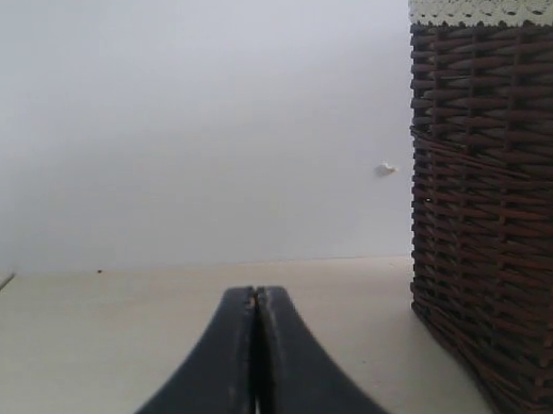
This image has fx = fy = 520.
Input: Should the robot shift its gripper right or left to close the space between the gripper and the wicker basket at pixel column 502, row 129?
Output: right
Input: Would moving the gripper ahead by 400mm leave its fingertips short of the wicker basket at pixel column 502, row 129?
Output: No
